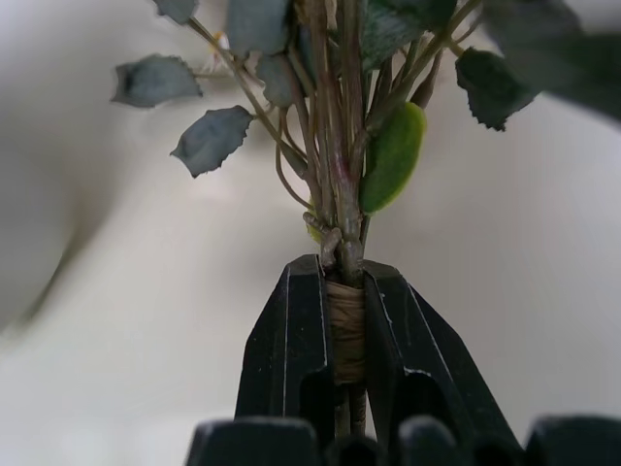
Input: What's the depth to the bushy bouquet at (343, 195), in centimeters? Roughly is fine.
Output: 9 centimeters
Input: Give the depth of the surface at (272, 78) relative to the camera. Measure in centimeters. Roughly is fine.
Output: 10 centimeters
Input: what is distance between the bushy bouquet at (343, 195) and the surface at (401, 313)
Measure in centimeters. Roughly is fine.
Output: 3 centimeters
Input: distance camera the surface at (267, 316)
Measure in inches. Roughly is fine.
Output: 3 inches
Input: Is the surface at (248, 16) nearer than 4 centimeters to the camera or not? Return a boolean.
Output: false
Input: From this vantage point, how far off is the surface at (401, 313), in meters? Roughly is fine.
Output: 0.07 meters
